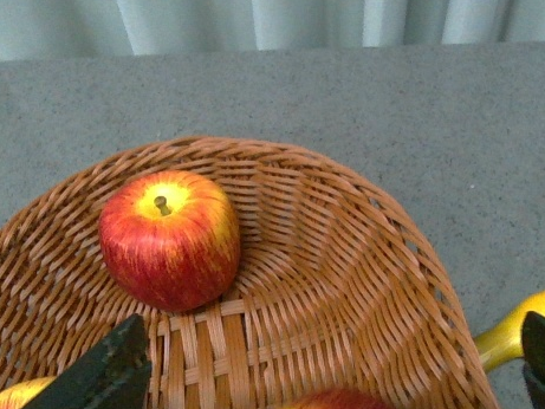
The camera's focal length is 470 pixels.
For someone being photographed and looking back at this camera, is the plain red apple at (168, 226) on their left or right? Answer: right
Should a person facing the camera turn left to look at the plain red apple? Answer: no
